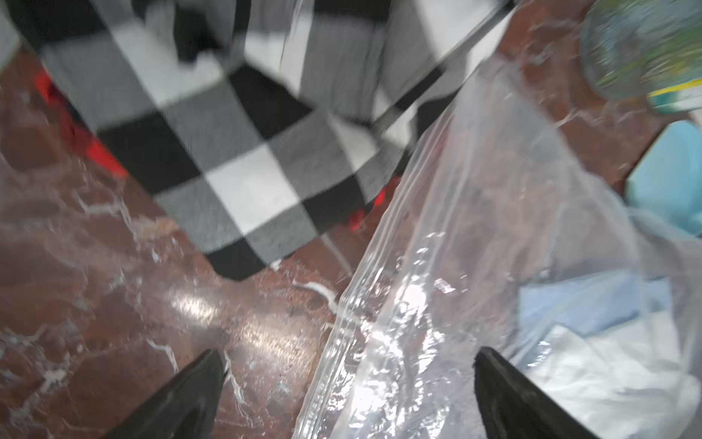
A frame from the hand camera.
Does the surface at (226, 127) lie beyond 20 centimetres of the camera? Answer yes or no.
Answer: no
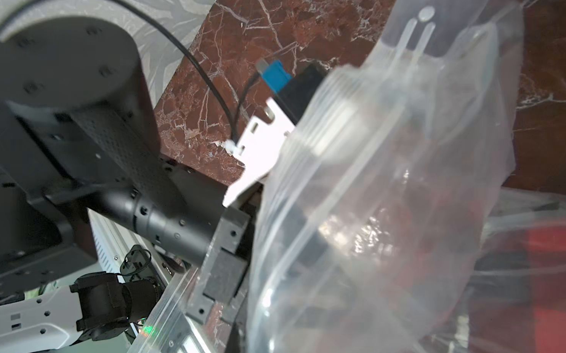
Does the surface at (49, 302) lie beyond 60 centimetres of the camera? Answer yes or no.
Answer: no
